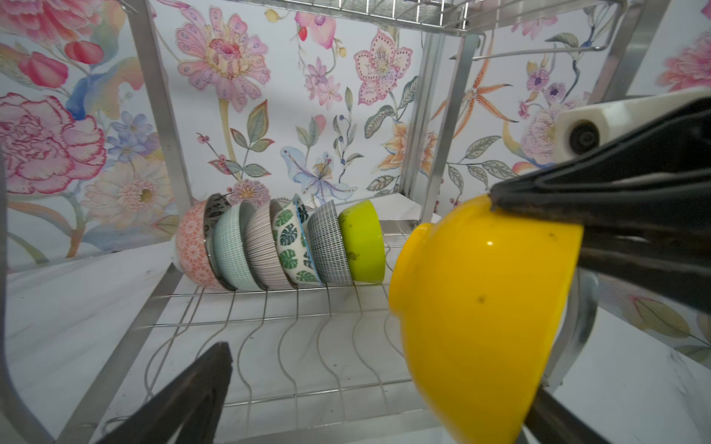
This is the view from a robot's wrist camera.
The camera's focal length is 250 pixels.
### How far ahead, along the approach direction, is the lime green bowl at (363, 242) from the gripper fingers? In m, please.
0.200

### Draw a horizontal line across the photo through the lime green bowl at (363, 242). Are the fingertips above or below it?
below

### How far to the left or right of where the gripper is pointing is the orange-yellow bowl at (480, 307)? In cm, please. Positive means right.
3.7

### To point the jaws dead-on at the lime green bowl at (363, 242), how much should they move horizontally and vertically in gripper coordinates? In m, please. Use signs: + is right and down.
0.017, 0.077

